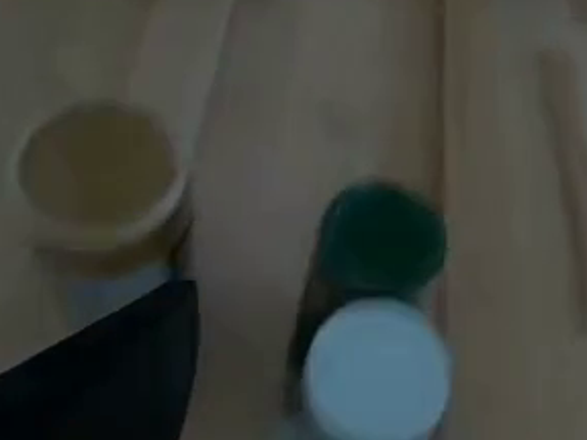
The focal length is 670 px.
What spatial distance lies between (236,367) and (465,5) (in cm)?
29.4

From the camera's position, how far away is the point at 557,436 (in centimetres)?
30.6

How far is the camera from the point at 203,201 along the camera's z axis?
34.9cm

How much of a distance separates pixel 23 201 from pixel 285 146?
0.18 m

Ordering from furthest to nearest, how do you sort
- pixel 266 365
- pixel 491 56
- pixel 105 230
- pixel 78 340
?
pixel 491 56, pixel 266 365, pixel 105 230, pixel 78 340

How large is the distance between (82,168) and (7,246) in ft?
0.41

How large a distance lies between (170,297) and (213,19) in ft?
1.12

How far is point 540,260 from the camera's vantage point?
0.35 metres

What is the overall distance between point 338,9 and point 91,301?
0.27 meters

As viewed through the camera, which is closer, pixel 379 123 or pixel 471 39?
pixel 379 123

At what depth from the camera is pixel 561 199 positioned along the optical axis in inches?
14.71

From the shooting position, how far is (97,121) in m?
0.23

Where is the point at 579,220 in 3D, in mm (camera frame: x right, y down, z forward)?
(164, 0, 368)

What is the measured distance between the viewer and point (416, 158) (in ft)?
1.24

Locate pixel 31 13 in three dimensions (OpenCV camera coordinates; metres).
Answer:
(-0.153, -0.122, 0.400)

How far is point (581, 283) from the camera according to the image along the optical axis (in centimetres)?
34.8

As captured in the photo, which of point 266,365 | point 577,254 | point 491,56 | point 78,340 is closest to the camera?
point 78,340

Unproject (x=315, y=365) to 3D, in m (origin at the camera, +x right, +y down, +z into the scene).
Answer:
(0.007, 0.043, 0.201)

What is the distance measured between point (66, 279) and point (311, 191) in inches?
6.21

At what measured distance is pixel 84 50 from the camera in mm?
390

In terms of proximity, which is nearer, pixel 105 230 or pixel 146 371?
pixel 146 371

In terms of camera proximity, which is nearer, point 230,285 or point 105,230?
point 105,230

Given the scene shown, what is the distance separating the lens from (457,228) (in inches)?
14.06
